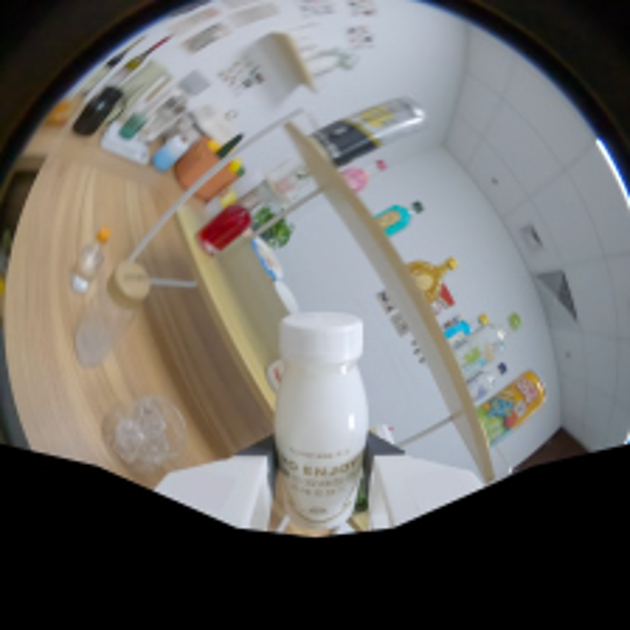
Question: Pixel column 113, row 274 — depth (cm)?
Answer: 14.3 cm.

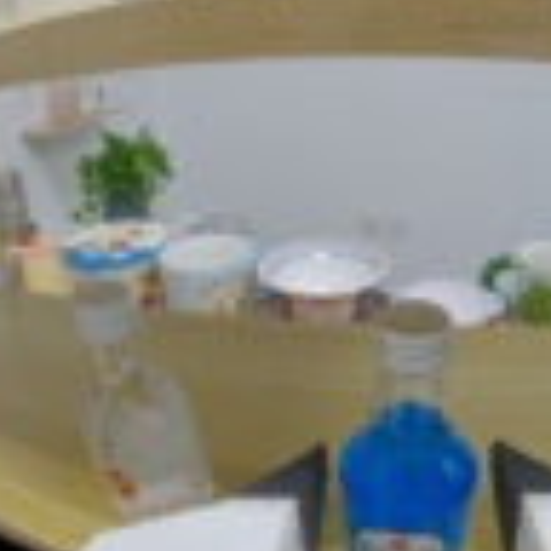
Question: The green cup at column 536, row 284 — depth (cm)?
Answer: 50.1 cm.

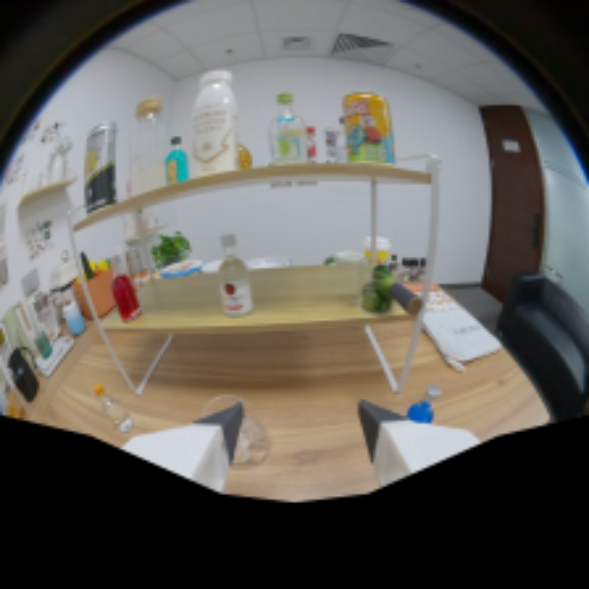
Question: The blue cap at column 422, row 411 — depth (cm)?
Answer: 22.8 cm.

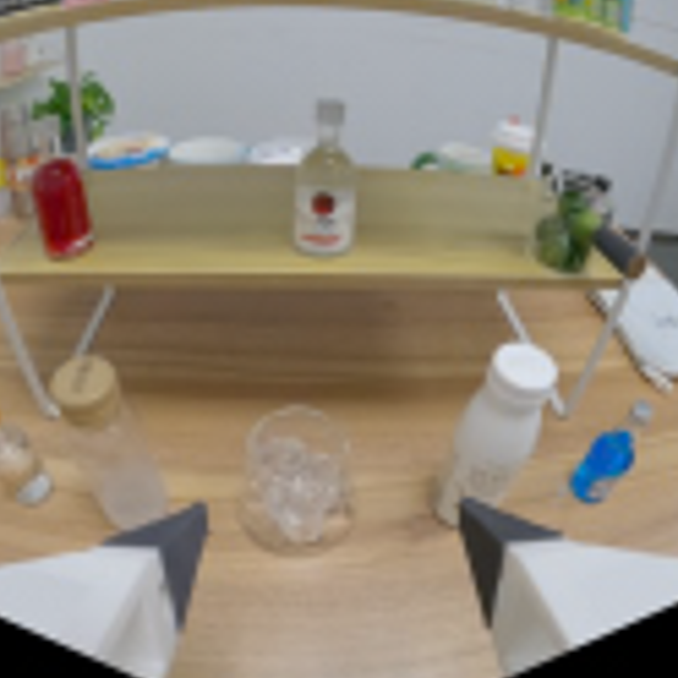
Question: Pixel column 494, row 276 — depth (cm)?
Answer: 30.7 cm.

